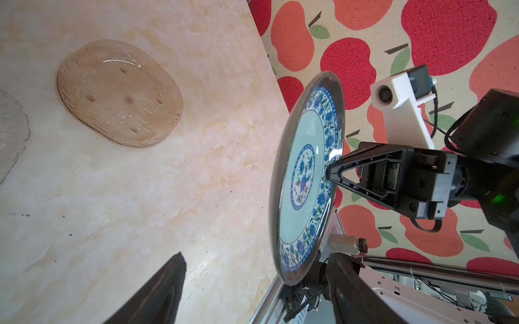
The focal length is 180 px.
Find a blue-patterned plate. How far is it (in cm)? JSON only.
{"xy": [312, 138], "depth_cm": 16.8}
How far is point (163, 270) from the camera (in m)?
0.079
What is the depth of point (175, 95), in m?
0.338
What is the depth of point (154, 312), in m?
0.068
